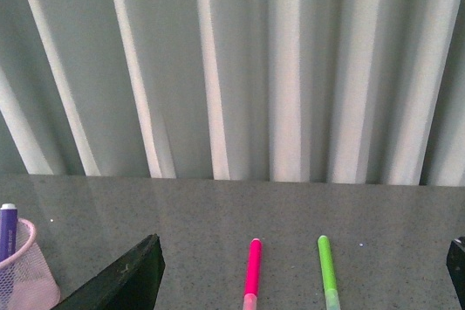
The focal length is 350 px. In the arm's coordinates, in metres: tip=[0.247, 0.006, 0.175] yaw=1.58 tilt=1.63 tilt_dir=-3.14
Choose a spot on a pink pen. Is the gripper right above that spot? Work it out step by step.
Pink pen: at (251, 283)
Where the gripper would land: below the image
Error right in the image ~ -0.038 m
Error up in the image ~ 0.234 m
Image right, in the arm's axes = (cos(yaw), sin(yaw)) = (cos(1.58), sin(1.58)) = (-0.009, 1.000)
Image up, in the arm's axes = (-sin(yaw), cos(yaw)) = (-1.000, -0.009)
Move = error right * image right + error up * image up = -0.038 * (-0.009, 1.000) + 0.234 * (-1.000, -0.009) = (-0.234, -0.040) m
Goal = tip + move = (0.247, 0.006) + (-0.234, -0.040) = (0.013, -0.034) m
Distance to move = sqrt((-0.234)**2 + (-0.040)**2) = 0.237 m
Lined up (within 0.02 m)? 0.237 >= 0.02, so no
